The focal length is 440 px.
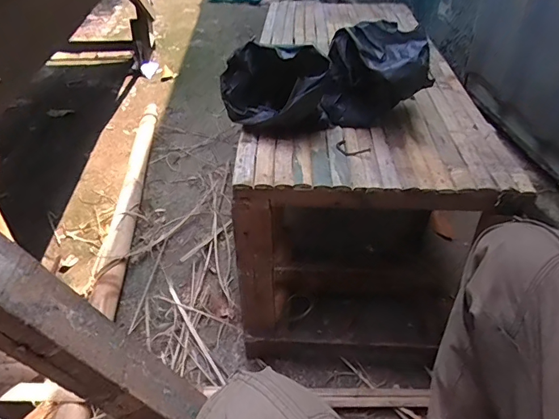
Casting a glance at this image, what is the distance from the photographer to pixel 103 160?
1525 millimetres

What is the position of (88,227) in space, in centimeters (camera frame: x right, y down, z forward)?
(-53.3, 5.0, 122.6)

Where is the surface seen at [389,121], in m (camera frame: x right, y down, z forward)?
(0.198, -0.159, 0.800)

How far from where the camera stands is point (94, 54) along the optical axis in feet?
7.662

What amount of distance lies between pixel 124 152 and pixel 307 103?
3.166ft

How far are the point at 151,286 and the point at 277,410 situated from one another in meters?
0.753

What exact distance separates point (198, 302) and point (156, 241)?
0.261 metres

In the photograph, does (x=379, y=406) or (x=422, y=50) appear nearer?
(x=422, y=50)

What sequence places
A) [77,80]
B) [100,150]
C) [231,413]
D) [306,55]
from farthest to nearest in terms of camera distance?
[77,80] → [100,150] → [306,55] → [231,413]

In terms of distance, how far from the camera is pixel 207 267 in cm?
111.1

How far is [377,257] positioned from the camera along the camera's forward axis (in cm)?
103.5

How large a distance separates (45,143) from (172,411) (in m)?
1.417

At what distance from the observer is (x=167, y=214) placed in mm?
1290

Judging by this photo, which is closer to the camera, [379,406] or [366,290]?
[379,406]

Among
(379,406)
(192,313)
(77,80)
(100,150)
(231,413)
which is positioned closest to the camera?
(231,413)

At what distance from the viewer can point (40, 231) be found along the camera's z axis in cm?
122.4

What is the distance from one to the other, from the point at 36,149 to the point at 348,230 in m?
1.108

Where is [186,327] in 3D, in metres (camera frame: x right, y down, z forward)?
(-0.201, 0.256, 0.961)

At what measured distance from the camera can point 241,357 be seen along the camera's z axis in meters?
0.938

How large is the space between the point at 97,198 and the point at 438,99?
1.009 meters

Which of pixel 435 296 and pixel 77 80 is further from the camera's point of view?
pixel 77 80

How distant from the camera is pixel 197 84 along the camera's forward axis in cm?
205.8

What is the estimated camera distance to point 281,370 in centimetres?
90.7
